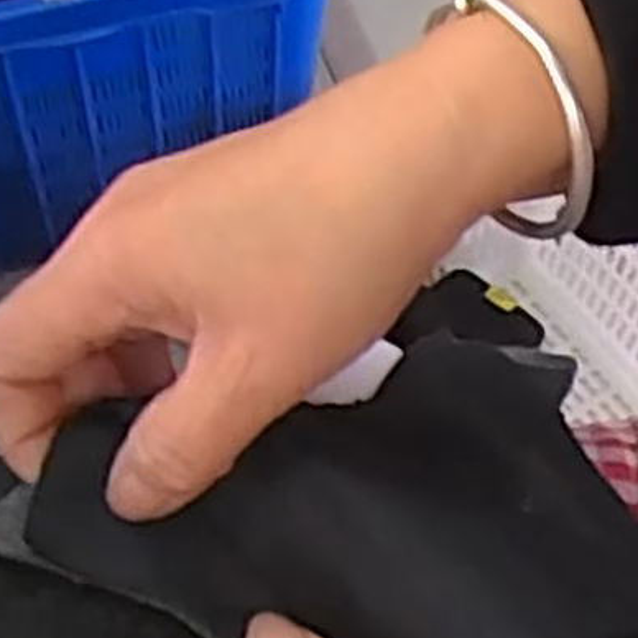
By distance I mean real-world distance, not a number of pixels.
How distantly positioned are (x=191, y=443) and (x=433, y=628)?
0.07m

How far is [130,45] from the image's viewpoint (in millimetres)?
1003

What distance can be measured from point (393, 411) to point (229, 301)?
81 mm

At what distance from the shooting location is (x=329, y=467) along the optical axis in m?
0.31

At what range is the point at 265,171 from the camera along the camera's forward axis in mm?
280

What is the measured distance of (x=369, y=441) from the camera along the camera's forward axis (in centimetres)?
32.8

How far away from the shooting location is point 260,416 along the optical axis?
0.29 meters

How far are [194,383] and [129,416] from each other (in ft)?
0.12

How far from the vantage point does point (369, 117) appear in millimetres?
278

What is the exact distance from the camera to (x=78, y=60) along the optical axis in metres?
0.99

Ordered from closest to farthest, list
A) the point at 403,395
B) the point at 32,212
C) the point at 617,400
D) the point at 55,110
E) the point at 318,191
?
the point at 318,191, the point at 403,395, the point at 617,400, the point at 55,110, the point at 32,212

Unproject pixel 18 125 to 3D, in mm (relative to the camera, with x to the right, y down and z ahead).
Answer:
(-249, -160, 1036)

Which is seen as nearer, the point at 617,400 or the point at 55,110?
the point at 617,400

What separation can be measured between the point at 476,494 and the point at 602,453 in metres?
0.09

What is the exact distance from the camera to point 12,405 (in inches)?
12.41

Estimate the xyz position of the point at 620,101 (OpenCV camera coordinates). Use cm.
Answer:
(6.9, -5.0, 28.5)

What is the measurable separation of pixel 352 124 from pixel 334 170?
12 millimetres

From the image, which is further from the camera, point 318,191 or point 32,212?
point 32,212

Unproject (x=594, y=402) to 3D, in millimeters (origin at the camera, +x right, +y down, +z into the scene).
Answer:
(161, 48, 752)

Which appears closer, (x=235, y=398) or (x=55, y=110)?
(x=235, y=398)

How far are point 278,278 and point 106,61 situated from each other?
771mm

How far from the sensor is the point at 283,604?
314 millimetres

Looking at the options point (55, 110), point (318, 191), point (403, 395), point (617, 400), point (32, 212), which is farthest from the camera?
point (32, 212)
